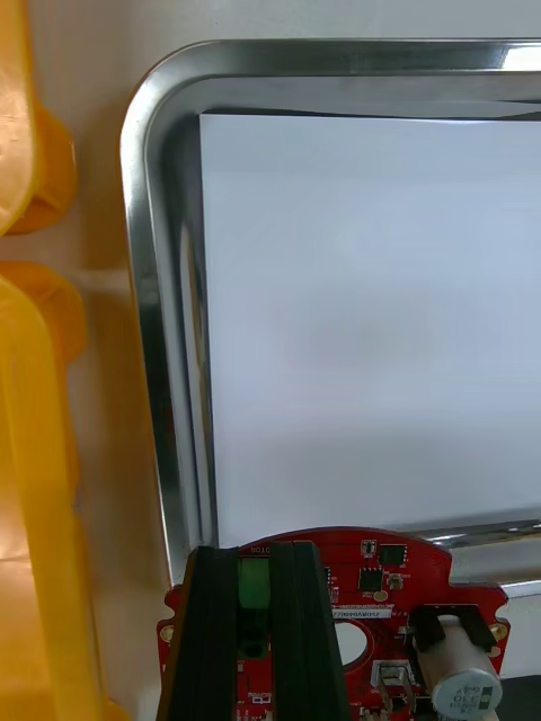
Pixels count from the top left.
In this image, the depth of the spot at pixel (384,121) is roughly 0.187 m.
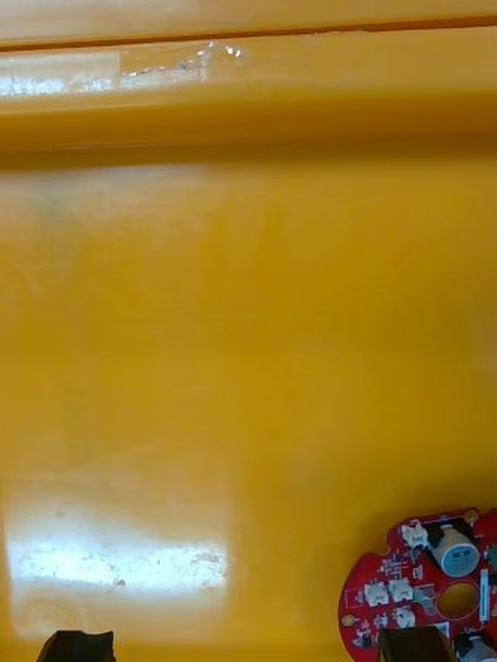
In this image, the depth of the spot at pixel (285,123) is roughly 0.175 m.
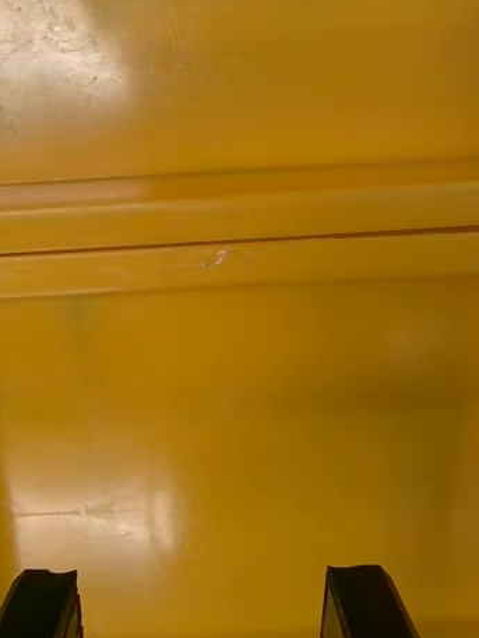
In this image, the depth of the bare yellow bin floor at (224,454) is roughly 0.286 m.
